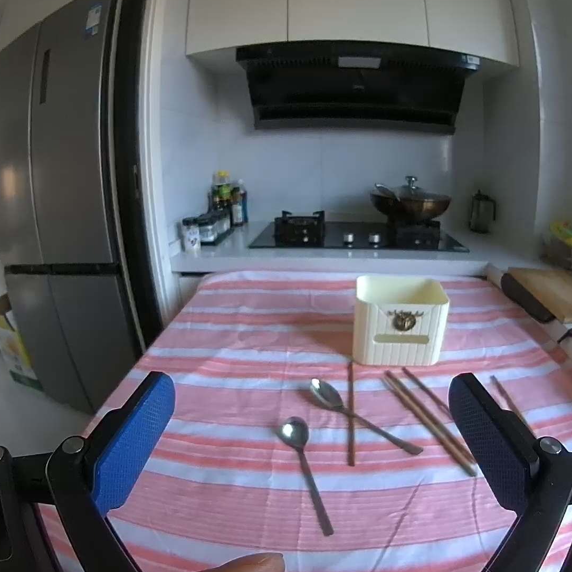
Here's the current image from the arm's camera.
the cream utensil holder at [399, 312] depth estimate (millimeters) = 519
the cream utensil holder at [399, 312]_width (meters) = 0.159
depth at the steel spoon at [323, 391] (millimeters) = 482
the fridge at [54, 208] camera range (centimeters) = 90.6
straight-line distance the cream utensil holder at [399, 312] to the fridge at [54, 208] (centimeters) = 120.5
